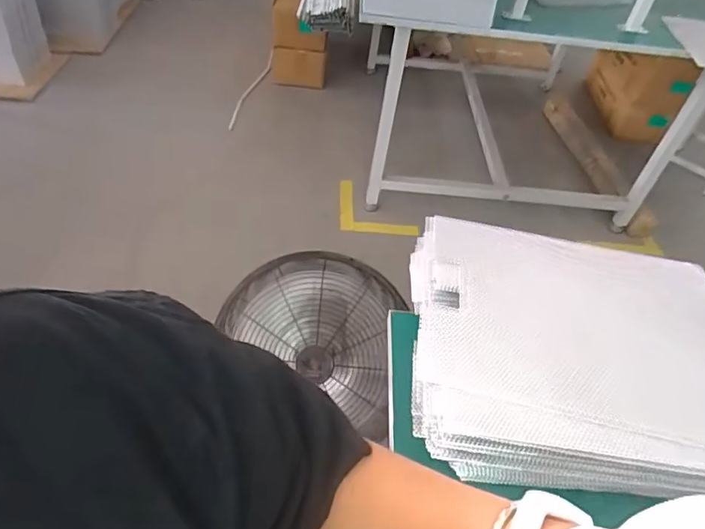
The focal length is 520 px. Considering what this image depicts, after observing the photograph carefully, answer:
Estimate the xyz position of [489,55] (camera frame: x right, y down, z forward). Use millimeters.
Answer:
(700, -1082, 2602)

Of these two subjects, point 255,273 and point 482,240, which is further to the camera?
point 255,273

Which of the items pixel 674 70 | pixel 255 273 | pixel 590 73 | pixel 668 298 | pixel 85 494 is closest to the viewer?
pixel 85 494

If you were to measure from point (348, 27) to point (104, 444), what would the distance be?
157.8 centimetres

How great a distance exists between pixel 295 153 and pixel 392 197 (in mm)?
627

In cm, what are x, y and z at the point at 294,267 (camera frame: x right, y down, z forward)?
(-13.1, 0.2, 114.9)

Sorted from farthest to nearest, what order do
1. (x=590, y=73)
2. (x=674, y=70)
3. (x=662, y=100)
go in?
(x=590, y=73)
(x=662, y=100)
(x=674, y=70)

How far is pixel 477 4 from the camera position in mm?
1198

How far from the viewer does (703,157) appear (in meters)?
2.207

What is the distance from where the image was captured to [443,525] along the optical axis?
32.8 centimetres

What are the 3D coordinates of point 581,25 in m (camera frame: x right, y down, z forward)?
(0.614, -0.649, 1.368)

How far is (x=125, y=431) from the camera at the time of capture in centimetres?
23.4

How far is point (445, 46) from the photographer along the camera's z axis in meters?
2.362

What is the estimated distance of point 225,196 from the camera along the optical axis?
1.949m

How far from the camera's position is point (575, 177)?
2.104 meters

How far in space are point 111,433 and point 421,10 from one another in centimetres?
126.4

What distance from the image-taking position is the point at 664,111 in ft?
6.826

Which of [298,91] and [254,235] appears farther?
[298,91]

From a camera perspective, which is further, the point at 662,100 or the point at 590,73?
the point at 590,73

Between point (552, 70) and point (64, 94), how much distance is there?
2201mm

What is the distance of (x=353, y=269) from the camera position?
1138 mm

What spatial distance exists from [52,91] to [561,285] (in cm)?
211.7

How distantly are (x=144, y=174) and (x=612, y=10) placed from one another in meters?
1.644
